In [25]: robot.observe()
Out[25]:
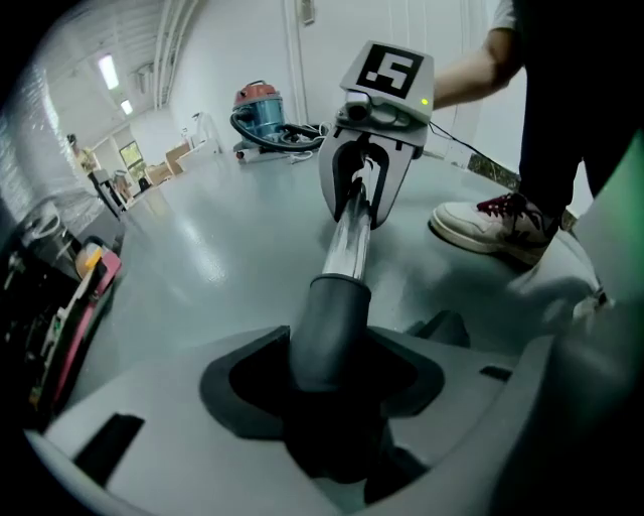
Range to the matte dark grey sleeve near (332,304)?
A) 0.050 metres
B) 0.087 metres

B

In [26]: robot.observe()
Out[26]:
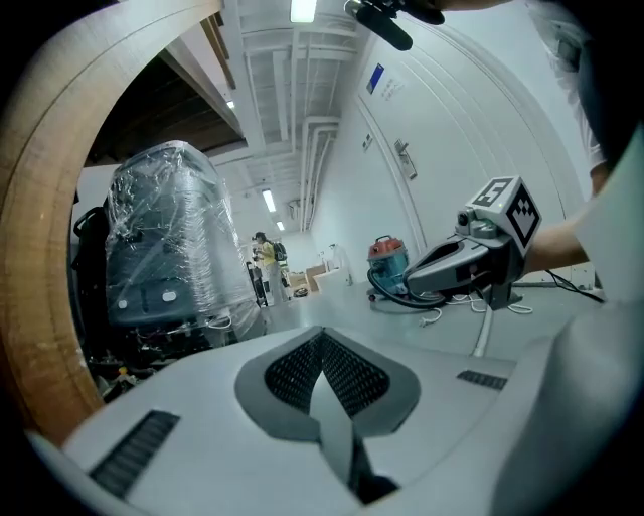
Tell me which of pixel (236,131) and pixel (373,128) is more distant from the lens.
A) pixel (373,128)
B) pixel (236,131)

B

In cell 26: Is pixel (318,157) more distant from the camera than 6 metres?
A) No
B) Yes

A

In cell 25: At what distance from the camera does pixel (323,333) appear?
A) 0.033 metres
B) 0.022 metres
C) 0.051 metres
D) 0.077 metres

D

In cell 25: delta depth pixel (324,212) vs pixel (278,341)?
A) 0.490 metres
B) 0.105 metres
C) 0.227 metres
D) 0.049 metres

C

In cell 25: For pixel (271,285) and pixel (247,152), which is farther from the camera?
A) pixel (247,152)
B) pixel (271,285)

A

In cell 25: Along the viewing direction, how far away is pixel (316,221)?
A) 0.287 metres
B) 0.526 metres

A

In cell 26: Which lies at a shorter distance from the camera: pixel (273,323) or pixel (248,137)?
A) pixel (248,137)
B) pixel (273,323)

B

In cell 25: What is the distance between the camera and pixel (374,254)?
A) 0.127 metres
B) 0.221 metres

B

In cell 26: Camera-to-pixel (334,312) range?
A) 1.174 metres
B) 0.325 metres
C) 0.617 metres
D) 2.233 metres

A

